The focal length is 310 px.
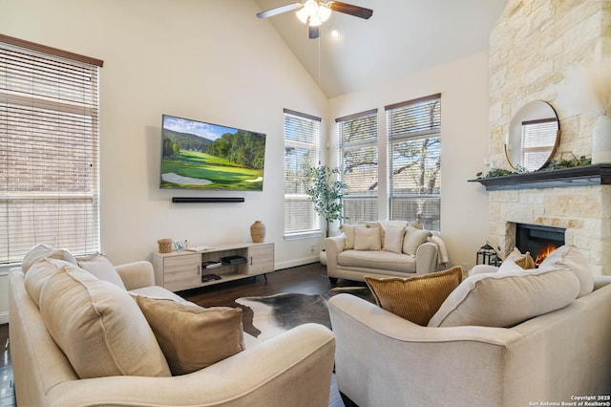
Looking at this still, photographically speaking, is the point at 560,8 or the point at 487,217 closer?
the point at 560,8

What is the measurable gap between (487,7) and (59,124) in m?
4.91

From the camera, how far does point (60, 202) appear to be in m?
3.19

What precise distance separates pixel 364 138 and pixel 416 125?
0.97m

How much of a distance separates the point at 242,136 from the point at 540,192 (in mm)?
3642

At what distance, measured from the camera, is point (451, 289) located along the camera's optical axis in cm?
148

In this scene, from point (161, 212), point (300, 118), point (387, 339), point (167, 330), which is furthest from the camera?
point (300, 118)

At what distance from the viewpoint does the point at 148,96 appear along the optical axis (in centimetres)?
373

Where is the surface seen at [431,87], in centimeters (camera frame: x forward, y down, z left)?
(457, -172, -186)

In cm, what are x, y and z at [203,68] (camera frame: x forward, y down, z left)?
(421, -184, 139)

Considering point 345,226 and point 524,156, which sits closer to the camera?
point 524,156

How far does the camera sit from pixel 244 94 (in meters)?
4.66

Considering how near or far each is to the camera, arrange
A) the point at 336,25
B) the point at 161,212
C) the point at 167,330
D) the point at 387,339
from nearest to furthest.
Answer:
the point at 167,330 < the point at 387,339 < the point at 161,212 < the point at 336,25

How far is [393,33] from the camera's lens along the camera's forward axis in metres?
4.38

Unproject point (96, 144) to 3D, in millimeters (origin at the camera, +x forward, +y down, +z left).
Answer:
(3396, -645, 2292)

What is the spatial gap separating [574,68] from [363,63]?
285cm

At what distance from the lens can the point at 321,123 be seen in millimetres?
5867

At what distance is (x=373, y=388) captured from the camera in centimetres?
145

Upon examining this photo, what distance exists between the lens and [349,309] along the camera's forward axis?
1581 millimetres

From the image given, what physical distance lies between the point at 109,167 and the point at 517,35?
4792mm

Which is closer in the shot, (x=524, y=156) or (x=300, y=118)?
(x=524, y=156)

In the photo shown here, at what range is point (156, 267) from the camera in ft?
11.9

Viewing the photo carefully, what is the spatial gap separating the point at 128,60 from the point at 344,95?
3.51m
